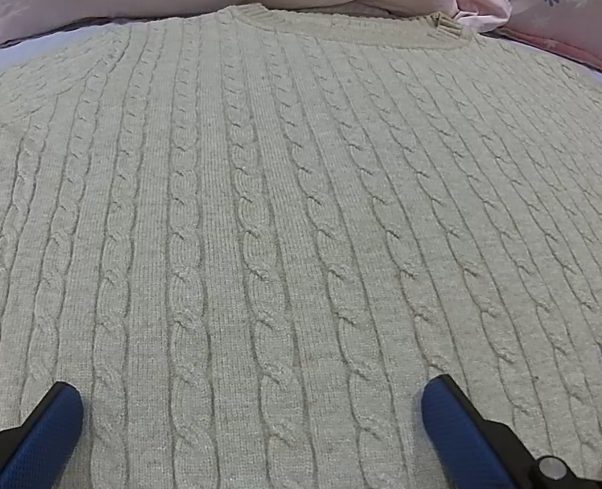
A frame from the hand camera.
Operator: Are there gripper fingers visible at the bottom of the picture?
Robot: Yes, two of them.
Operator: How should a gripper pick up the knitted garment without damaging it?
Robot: Pinch a fold of the fabric gently and lift slowly so the knit doesn't snag or stretch.
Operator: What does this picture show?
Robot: A pale beige cable-knit sweater is spread out flat in front of two blue and black gripper fingers, with some pinkish fabric behind it.
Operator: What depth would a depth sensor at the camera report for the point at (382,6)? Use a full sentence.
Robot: The camera's distance to the point at (382,6) comes out to 31.6 cm.
